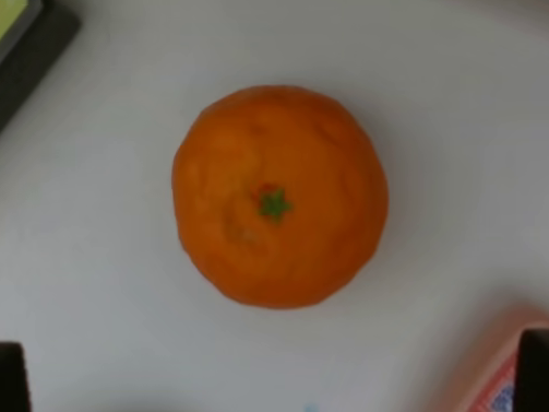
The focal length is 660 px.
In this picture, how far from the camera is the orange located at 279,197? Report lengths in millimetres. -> It's 191 mm away.
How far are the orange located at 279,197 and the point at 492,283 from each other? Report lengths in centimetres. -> Looks like 9.1 cm.
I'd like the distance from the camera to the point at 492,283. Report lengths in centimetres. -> It's about 23.4 cm away.
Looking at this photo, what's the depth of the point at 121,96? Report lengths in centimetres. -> 24.0 cm.
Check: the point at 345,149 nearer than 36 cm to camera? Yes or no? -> Yes
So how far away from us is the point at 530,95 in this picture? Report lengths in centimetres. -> Somewhere near 23.3 cm.
